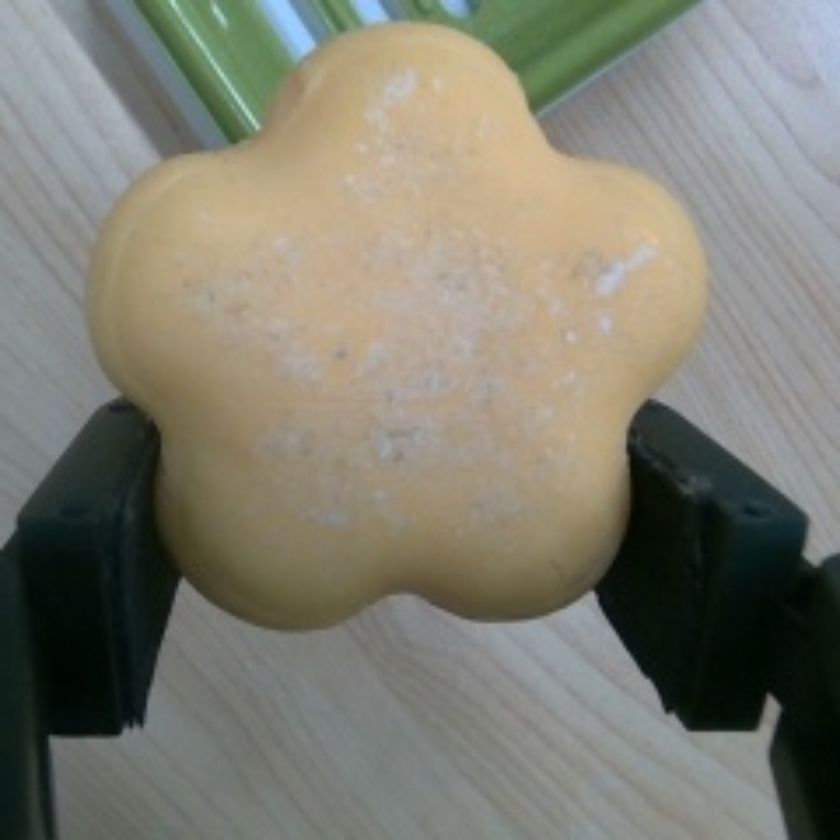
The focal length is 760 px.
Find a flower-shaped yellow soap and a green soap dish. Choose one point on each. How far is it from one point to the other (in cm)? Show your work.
Flower-shaped yellow soap: pixel (400, 288), depth ≈ 7.0 cm
Green soap dish: pixel (218, 43), depth ≈ 13.1 cm
Offset in the image plane ≈ 5.9 cm
Depth offset = 13.1 - 7.0 = 6.1 cm
Total distance = √(offset in the image plane² + depth offset²) = √(5.9² + 6.1²) = 8.5 cm
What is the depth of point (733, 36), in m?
0.186
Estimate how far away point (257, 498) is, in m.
0.073
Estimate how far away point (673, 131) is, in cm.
18.5
